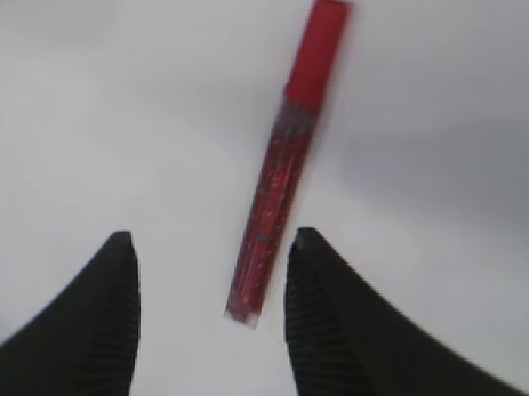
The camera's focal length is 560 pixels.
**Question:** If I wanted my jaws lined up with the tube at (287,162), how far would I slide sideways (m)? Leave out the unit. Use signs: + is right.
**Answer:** 0.028

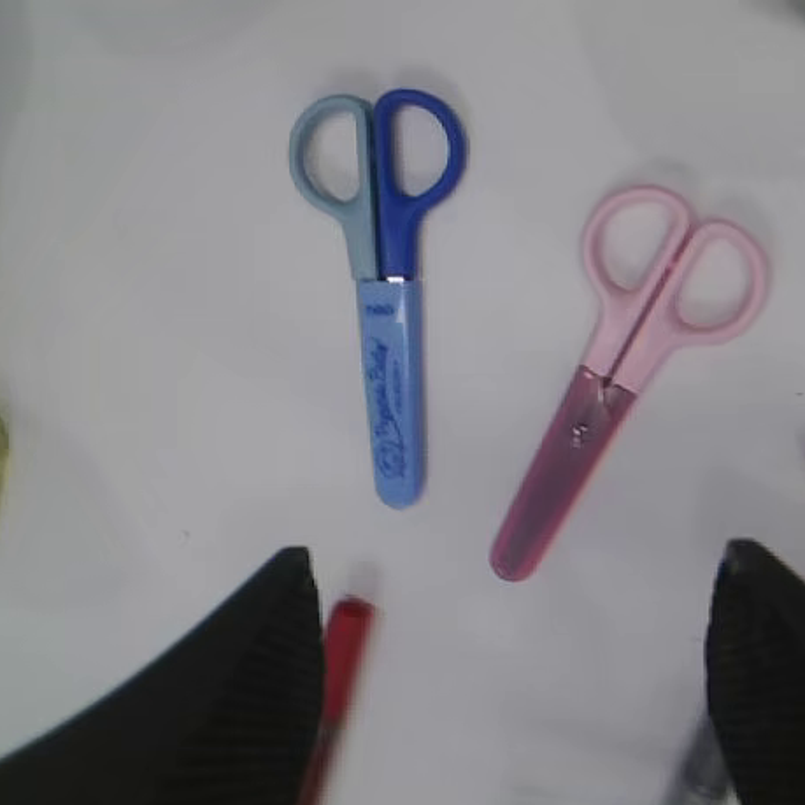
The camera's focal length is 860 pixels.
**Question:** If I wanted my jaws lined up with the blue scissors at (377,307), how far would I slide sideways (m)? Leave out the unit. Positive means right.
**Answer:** -0.036

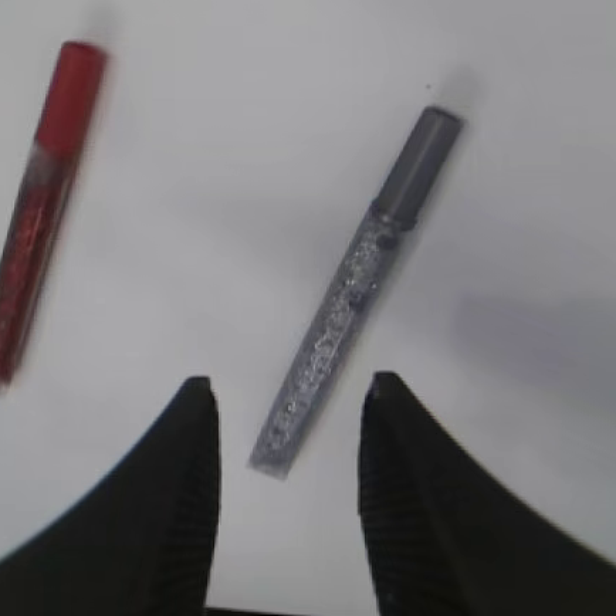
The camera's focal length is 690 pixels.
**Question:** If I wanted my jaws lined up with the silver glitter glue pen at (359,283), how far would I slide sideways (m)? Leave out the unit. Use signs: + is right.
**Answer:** 0.023

